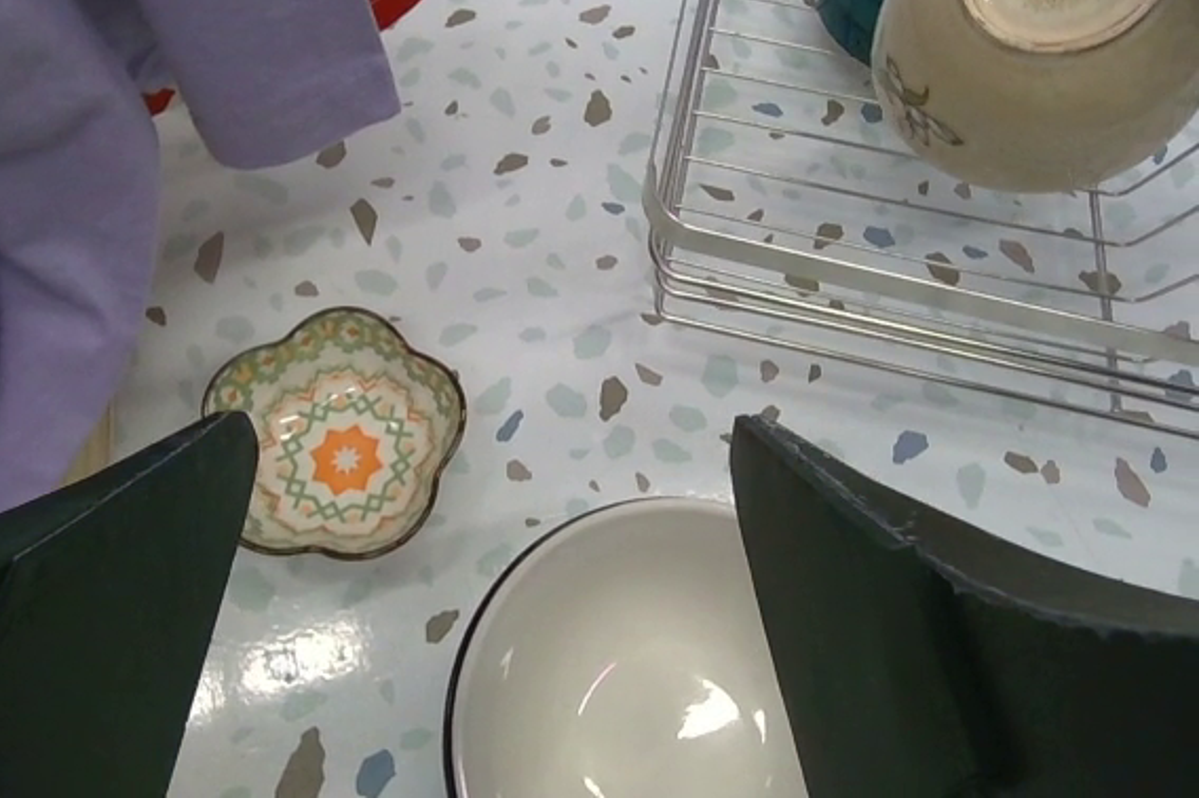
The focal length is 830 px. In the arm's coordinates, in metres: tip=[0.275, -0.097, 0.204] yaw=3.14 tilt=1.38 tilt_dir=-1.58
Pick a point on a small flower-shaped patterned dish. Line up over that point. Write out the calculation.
Small flower-shaped patterned dish: at (357, 416)
Where the gripper would land: (502, 558)
Gap right in the picture ≈ -0.063 m
Gap up in the picture ≈ 0.079 m
Picture right, in the arm's axes = (cos(yaw), sin(yaw)) = (cos(3.14), sin(3.14)) = (-1.000, 0.002)
Picture up, in the arm's axes = (-sin(yaw), cos(yaw)) = (-0.002, -1.000)
Move = gap right × picture right + gap up × picture up = -0.063 × (-1.000, 0.002) + 0.079 × (-0.002, -1.000) = (0.063, -0.079) m
Goal = tip + move = (0.275, -0.097) + (0.063, -0.079) = (0.338, -0.176) m
Length of the move = √(0.063² + (-0.079)²) = 0.101 m
Lined up before moving (within 0.02 m)? 0.101 ≥ 0.02, so no
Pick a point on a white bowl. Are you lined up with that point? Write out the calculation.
White bowl: at (615, 676)
Where the gripper would land: (502, 558)
Gap right in the picture ≈ 0.033 m
Gap up in the picture ≈ -0.027 m
Picture right, in the arm's axes = (cos(yaw), sin(yaw)) = (cos(3.14), sin(3.14)) = (-1.000, 0.002)
Picture up, in the arm's axes = (-sin(yaw), cos(yaw)) = (-0.002, -1.000)
Move = gap right × picture right + gap up × picture up = 0.033 × (-1.000, 0.002) + (-0.027) × (-0.002, -1.000) = (-0.033, 0.027) m
Goal = tip + move = (0.275, -0.097) + (-0.033, 0.027) = (0.242, -0.070) m
Length of the move = √((-0.033)² + 0.027²) = 0.043 m
Lined up (within 0.02 m)? 0.043 ≥ 0.02, so no
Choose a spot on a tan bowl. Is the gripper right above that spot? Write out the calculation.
Tan bowl: at (1037, 49)
Where the gripper would land: (502, 558)
Gap right in the picture ≈ 0.172 m
Gap up in the picture ≈ 0.146 m
Picture right, in the arm's axes = (cos(yaw), sin(yaw)) = (cos(3.14), sin(3.14)) = (-1.000, 0.002)
Picture up, in the arm's axes = (-sin(yaw), cos(yaw)) = (-0.002, -1.000)
Move = gap right × picture right + gap up × picture up = 0.172 × (-1.000, 0.002) + 0.146 × (-0.002, -1.000) = (-0.172, -0.146) m
Goal = tip + move = (0.275, -0.097) + (-0.172, -0.146) = (0.103, -0.243) m
Length of the move = √((-0.172)² + (-0.146)²) = 0.226 m
Lined up (within 0.02 m)? 0.226 ≥ 0.02, so no
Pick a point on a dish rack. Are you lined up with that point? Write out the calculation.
Dish rack: at (803, 233)
Where the gripper would land: (502, 558)
Gap right in the picture ≈ 0.143 m
Gap up in the picture ≈ 0.177 m
Picture right, in the arm's axes = (cos(yaw), sin(yaw)) = (cos(3.14), sin(3.14)) = (-1.000, 0.002)
Picture up, in the arm's axes = (-sin(yaw), cos(yaw)) = (-0.002, -1.000)
Move = gap right × picture right + gap up × picture up = 0.143 × (-1.000, 0.002) + 0.177 × (-0.002, -1.000) = (-0.143, -0.177) m
Goal = tip + move = (0.275, -0.097) + (-0.143, -0.177) = (0.132, -0.274) m
Length of the move = √((-0.143)² + (-0.177)²) = 0.228 m
Lined up (within 0.02 m)? 0.228 ≥ 0.02, so no
